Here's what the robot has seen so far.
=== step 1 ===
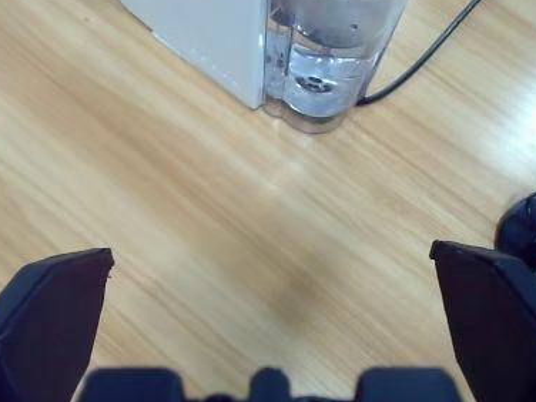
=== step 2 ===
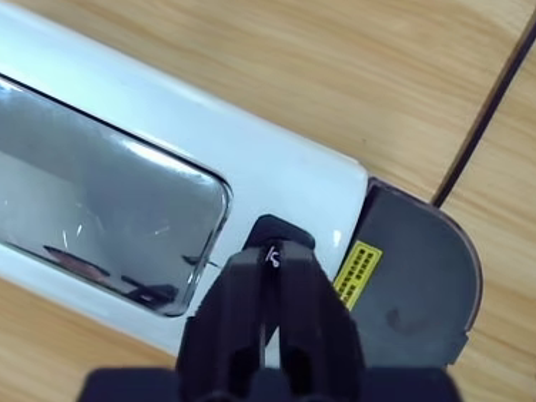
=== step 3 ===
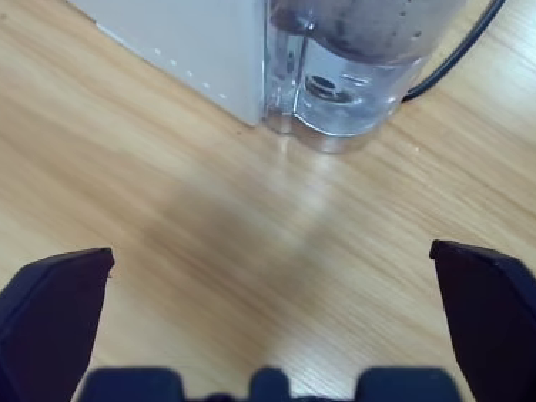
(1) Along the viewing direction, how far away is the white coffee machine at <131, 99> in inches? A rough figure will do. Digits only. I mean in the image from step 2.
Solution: 6
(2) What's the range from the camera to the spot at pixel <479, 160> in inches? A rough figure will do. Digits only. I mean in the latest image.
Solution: 11
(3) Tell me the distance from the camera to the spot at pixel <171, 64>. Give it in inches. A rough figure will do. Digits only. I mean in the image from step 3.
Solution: 11
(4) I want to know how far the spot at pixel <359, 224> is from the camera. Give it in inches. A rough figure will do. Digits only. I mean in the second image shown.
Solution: 7
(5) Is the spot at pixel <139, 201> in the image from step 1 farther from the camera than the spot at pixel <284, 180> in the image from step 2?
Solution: Yes
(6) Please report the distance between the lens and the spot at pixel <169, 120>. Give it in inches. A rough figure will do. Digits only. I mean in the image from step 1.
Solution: 15
